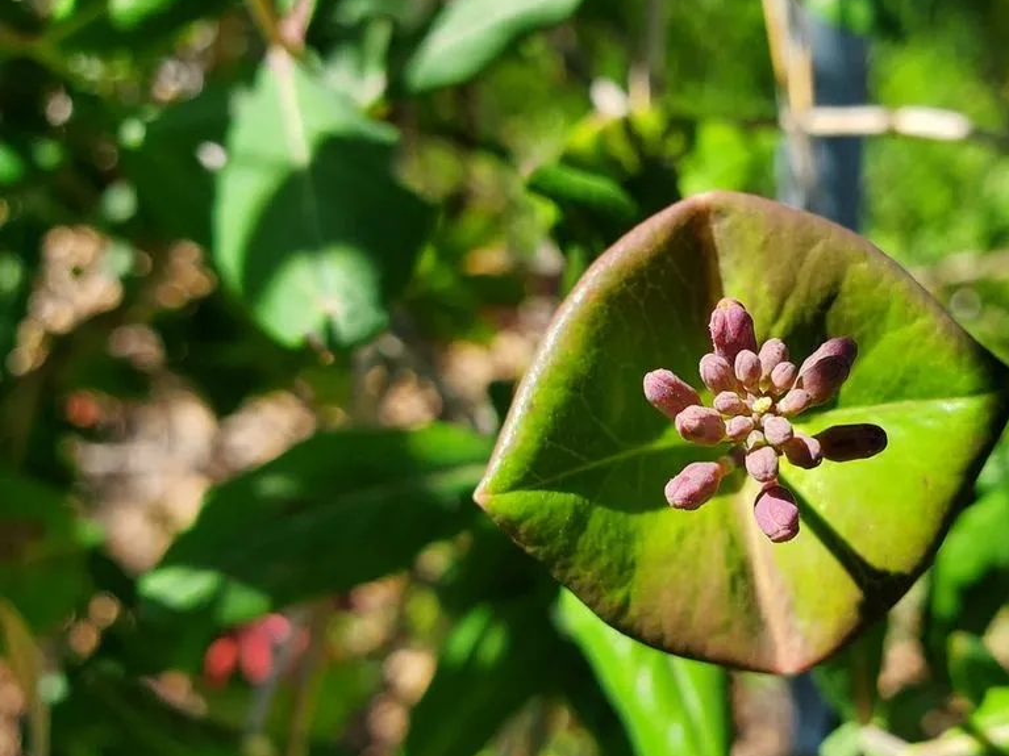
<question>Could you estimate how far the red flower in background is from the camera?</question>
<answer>47.6 centimetres</answer>
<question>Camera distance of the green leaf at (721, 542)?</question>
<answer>17.2 centimetres</answer>
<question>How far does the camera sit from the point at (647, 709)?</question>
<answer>21.5 centimetres</answer>
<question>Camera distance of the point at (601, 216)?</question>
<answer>20.7 centimetres</answer>
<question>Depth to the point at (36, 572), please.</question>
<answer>27.2 centimetres</answer>
